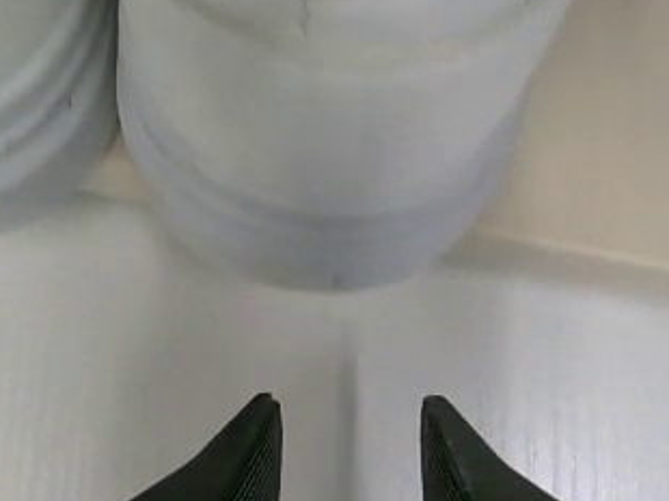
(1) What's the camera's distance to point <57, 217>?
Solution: about 184 millimetres
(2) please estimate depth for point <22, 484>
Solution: about 174 millimetres
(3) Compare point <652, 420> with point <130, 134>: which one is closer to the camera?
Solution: point <130, 134>
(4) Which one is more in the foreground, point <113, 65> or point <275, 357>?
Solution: point <113, 65>
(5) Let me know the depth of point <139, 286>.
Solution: about 183 millimetres
